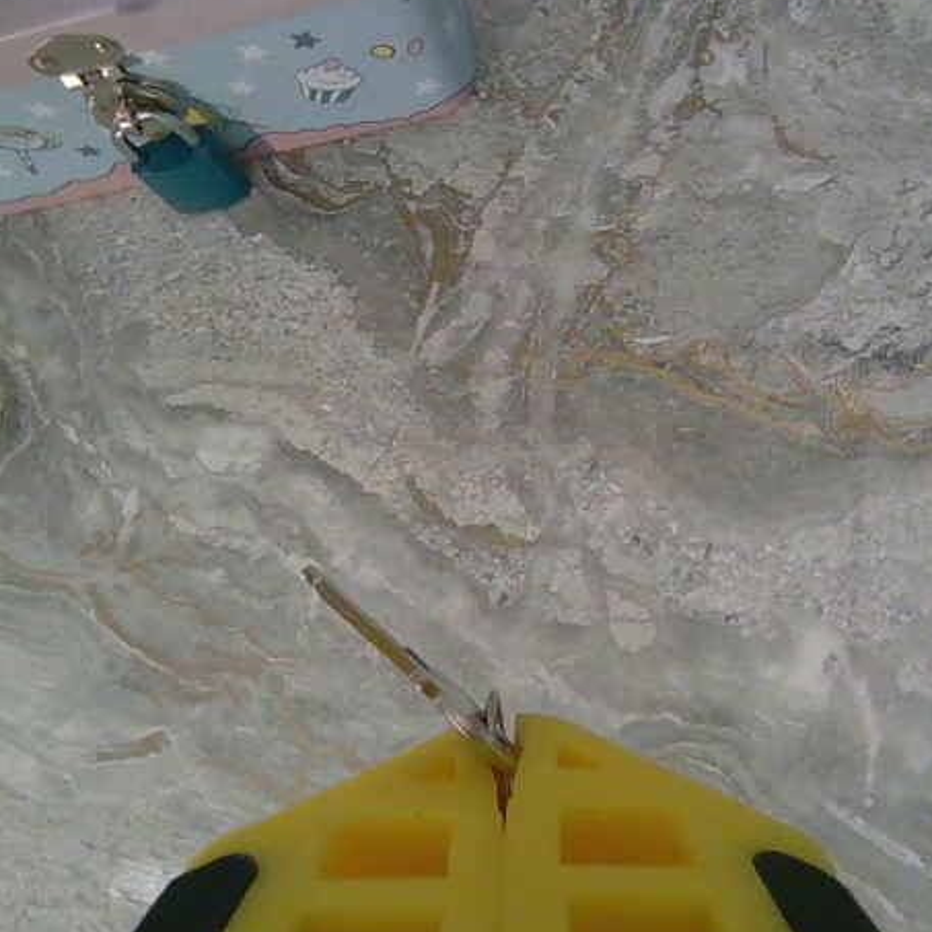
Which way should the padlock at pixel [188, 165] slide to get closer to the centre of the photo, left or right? right
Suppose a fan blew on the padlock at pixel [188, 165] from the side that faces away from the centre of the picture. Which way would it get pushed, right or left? right
